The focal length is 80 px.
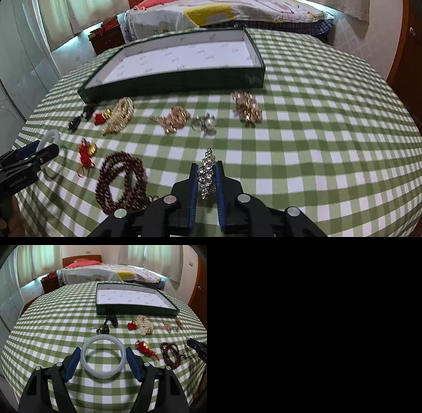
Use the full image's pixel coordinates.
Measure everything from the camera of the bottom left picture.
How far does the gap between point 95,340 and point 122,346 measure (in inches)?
1.79

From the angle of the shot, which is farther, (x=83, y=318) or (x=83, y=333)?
(x=83, y=318)

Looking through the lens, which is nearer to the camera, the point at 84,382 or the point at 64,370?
the point at 64,370

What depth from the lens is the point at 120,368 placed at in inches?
4.06

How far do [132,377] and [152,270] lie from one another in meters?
1.95

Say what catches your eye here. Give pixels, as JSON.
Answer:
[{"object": "dark cord pendant", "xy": [105, 327]}, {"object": "pale bangle", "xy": [103, 355]}]

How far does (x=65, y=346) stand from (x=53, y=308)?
0.643 feet

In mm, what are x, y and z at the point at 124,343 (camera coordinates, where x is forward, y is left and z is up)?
(162, -44, -31)

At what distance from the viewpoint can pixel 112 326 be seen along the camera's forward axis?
194 millimetres

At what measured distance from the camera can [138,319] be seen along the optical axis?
202 mm

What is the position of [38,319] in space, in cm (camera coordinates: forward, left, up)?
(22.3, 24.1, 3.5)

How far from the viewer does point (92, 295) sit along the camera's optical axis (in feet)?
1.04

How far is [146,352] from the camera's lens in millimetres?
135

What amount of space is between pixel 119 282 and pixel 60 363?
0.58 meters

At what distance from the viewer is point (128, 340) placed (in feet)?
0.55

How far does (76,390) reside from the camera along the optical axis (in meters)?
0.10

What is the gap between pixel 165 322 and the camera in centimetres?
20.7

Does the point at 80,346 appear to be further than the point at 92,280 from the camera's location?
No
